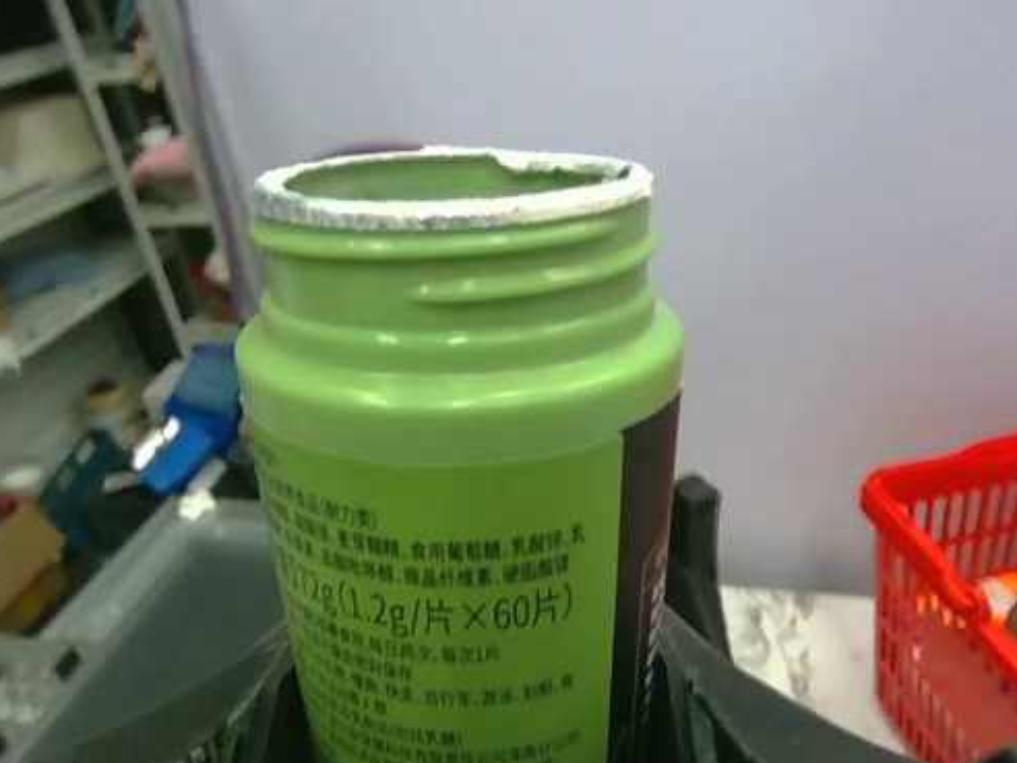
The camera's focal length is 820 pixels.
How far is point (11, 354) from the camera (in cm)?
143.7
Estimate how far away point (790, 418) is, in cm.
79.5
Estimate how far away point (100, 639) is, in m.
0.87
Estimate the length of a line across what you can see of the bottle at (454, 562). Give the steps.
Actual span ~ 4.4 cm
Opposite edges: (273, 551), (663, 576)
Span in pixels = sqrt((663 - 273)**2 + (576 - 551)**2) = 391 px
